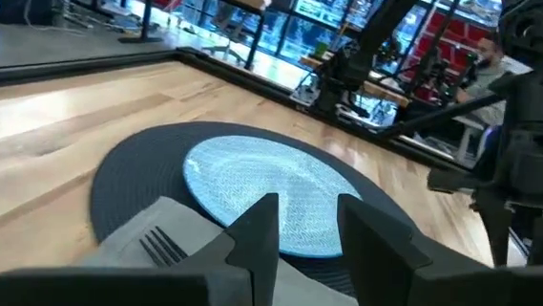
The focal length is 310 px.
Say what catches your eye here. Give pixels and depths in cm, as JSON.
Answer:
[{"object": "plate", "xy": [262, 176], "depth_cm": 37.0}]

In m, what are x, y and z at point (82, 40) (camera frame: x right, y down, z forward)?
(-1.752, -1.042, 2.931)

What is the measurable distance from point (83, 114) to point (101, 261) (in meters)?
0.243

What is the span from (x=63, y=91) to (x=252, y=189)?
295 mm

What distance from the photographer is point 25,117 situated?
0.343 metres

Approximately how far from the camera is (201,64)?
2.361 ft

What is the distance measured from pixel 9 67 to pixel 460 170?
0.776 metres

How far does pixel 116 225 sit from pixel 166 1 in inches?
156.65

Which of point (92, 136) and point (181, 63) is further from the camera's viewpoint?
point (181, 63)

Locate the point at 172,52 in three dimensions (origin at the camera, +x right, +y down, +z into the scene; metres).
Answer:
(-0.224, -0.228, 0.709)

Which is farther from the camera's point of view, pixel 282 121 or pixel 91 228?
pixel 282 121

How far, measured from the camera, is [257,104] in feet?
2.065

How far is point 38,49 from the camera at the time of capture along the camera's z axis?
96.23 inches

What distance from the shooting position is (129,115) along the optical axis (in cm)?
42.1

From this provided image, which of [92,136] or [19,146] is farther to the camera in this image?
[92,136]

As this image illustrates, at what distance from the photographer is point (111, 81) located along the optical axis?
0.499 m

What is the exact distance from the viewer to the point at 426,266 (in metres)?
0.058

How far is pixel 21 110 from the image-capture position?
1.152ft
